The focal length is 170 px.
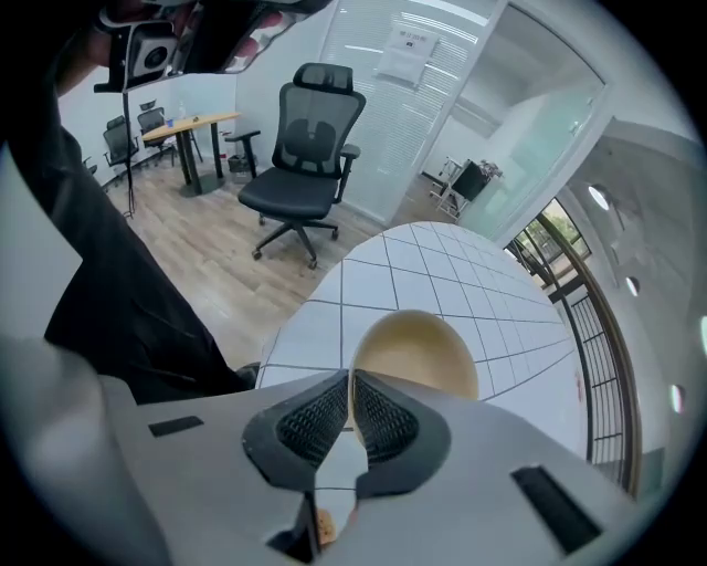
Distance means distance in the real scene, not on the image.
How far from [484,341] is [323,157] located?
1.24m

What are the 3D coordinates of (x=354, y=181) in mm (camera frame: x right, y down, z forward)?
(5, -1011, 1427)

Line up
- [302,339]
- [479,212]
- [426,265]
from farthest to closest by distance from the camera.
[479,212]
[426,265]
[302,339]

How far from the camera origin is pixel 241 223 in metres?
1.16

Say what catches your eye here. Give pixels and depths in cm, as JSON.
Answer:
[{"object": "tan bowl", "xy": [425, 352], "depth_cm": 13.6}]

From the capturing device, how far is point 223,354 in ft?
2.25

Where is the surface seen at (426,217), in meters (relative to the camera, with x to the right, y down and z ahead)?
(1.033, -0.994, 2.124)

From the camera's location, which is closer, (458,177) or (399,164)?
(399,164)

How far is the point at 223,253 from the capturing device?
0.98 m

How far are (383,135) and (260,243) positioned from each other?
127.1 centimetres

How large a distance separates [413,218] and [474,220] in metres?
0.76

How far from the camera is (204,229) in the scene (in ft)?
3.40

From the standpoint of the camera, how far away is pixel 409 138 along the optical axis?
1.01 meters

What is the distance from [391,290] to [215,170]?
101.09 inches

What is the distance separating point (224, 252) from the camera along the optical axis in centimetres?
98.5

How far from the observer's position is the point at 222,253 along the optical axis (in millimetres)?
974

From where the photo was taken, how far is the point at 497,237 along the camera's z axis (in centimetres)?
121.2

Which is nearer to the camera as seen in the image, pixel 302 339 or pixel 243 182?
pixel 302 339
